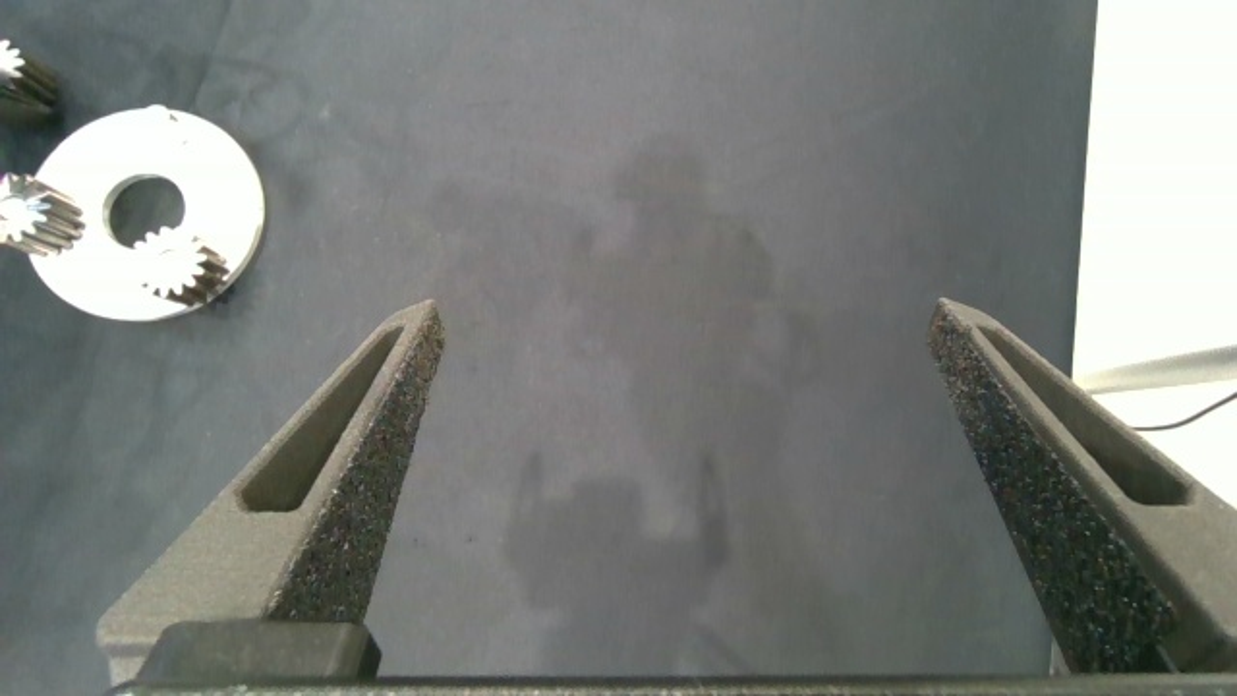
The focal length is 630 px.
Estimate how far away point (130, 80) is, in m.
0.407
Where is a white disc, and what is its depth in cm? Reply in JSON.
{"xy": [151, 142], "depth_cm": 39.5}
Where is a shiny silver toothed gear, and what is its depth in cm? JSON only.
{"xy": [41, 215], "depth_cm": 36.0}
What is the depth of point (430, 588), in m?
0.371
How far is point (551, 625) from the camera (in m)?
0.372
